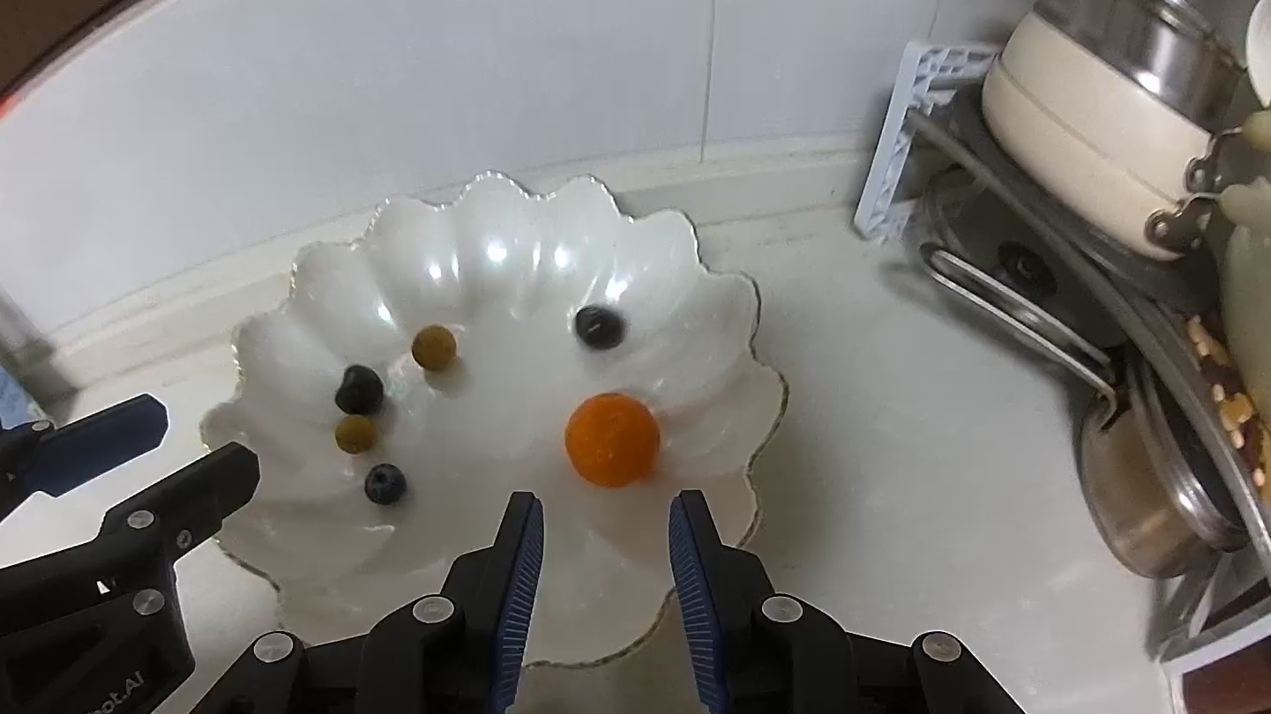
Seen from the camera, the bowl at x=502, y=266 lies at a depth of 33 cm.
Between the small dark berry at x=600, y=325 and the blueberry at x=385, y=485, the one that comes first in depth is the blueberry.
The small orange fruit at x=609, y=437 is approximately 4 cm in width.
